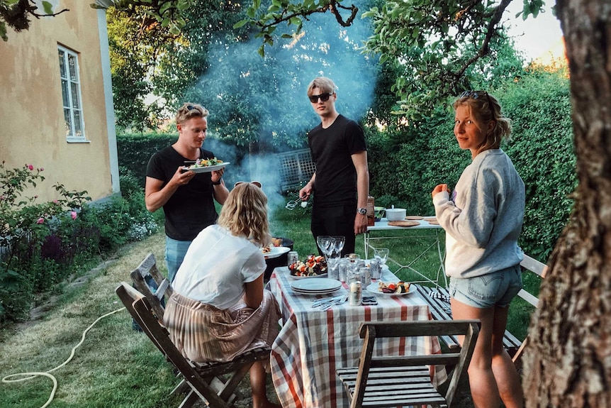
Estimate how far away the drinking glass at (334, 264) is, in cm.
328.5
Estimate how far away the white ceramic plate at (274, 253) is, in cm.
386.3
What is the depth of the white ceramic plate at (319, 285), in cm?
296.9
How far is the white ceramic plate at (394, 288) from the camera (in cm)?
293.4
